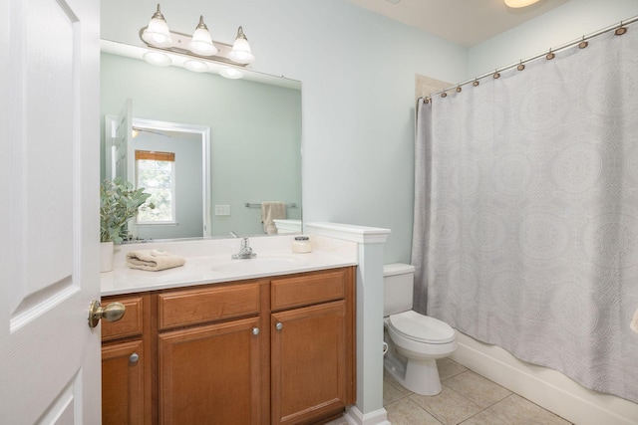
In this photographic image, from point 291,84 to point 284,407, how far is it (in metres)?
1.86

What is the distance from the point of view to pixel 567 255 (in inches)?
63.7

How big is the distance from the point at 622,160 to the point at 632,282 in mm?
587

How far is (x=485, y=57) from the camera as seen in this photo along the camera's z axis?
2664 mm

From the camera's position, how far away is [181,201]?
1.68 m

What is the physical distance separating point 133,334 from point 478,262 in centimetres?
206

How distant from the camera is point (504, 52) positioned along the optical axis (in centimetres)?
251

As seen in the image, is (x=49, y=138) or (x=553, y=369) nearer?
(x=49, y=138)

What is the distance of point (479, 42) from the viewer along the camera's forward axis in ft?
8.83

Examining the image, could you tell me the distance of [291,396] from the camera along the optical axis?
141cm

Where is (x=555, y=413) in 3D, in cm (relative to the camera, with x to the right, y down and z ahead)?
(135, 115, 168)

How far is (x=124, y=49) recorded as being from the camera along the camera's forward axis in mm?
1514

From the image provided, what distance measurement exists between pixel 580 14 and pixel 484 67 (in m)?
0.69

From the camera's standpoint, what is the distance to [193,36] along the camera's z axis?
1.60 metres

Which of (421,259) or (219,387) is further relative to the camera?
(421,259)

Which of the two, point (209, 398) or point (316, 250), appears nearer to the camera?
point (209, 398)

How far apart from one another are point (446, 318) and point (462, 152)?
1.27 meters

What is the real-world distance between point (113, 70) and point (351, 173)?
60.2 inches

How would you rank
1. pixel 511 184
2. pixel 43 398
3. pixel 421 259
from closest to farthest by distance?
pixel 43 398 → pixel 511 184 → pixel 421 259

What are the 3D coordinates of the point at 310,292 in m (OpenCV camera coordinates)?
(-0.04, 0.39, 1.46)

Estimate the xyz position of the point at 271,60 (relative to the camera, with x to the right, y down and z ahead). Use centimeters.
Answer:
(-30, -98, 188)

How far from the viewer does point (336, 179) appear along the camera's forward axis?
213 centimetres

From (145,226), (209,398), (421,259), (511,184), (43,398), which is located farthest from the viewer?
(421,259)
